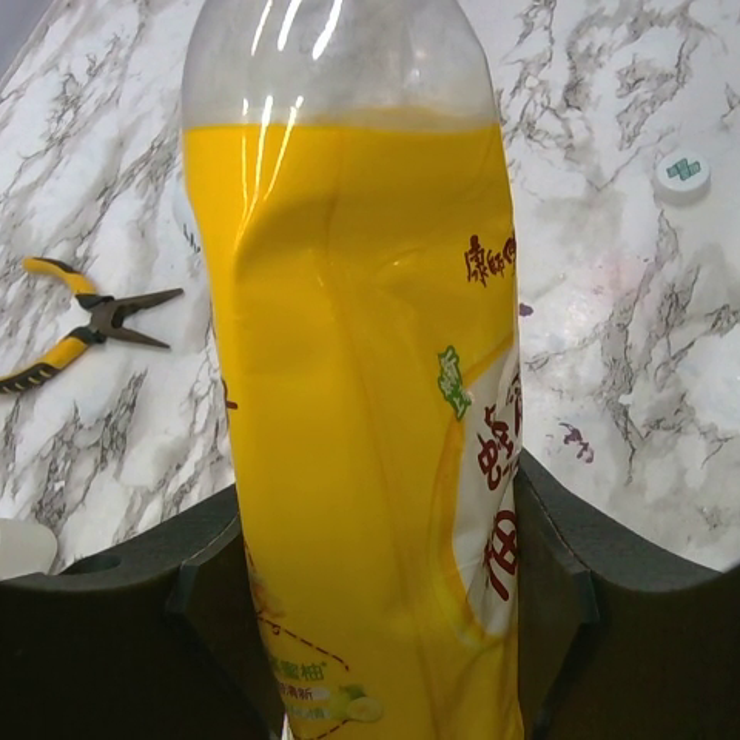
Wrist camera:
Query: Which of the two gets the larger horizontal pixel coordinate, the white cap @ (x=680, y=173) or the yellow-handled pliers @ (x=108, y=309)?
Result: The white cap.
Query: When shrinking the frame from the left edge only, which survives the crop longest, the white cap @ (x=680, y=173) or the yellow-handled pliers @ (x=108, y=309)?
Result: The white cap.
